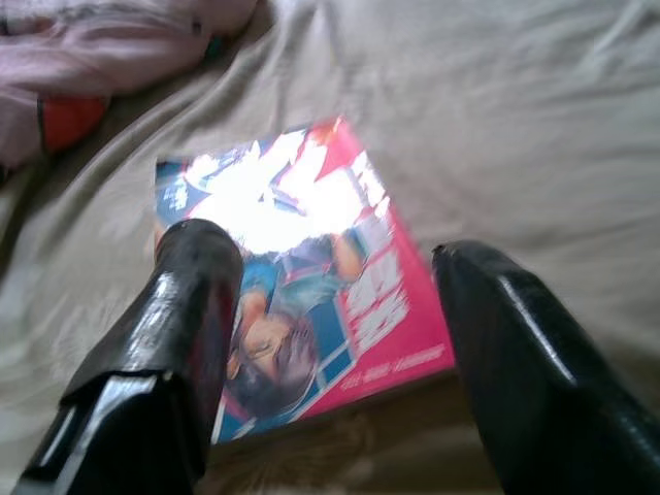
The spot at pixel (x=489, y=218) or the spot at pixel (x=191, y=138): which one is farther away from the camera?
spot at pixel (x=191, y=138)
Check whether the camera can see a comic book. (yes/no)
Yes.
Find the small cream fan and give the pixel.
Not visible.
